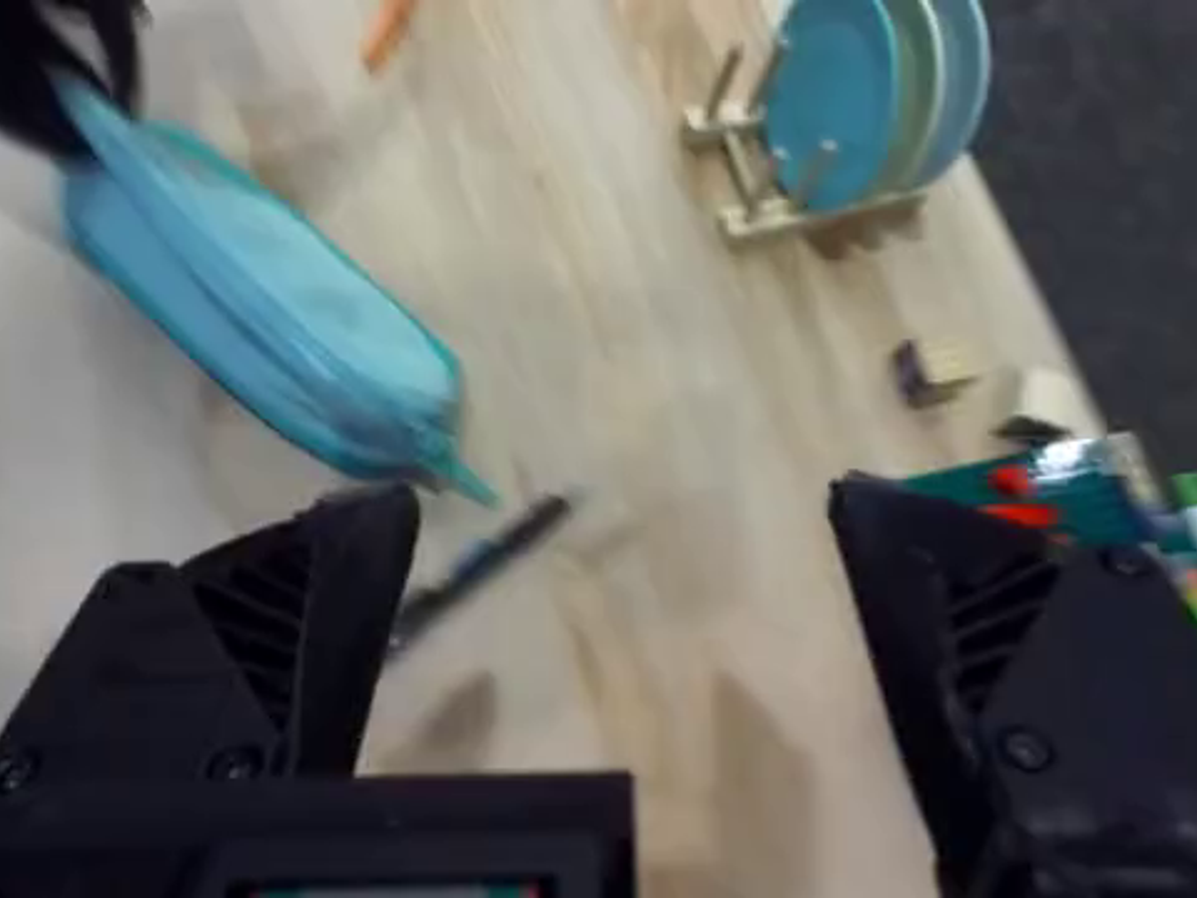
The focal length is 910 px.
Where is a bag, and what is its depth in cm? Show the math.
Location: (228, 270)
Opposite edges: (87, 142), (484, 502)
Span in the image = sqrt((484 - 87)^2 + (502 - 142)^2) = 536 px
Actual span ≈ 22.6 cm
Distance = focal length * actual span / span in the image = 910 * 22.6 / 536 = 38.4 cm
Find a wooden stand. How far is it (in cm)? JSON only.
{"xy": [721, 125], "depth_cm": 51.4}
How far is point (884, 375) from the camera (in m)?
0.496
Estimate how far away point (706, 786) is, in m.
0.411
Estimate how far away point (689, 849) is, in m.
0.402
